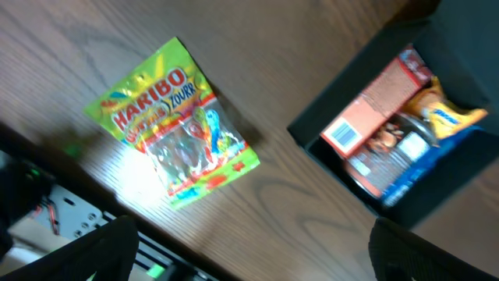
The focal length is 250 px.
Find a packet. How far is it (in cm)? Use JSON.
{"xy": [158, 110], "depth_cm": 30.9}
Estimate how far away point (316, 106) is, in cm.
32.9
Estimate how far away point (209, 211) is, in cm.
39.1
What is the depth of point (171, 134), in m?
0.32
